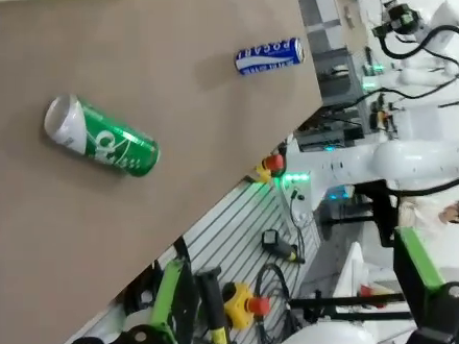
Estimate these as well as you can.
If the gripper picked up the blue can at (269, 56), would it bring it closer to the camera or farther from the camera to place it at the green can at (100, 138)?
Closer.
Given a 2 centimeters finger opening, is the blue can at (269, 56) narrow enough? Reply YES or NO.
NO.
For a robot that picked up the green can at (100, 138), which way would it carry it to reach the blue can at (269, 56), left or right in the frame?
Right.
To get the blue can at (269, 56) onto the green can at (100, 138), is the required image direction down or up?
Down.
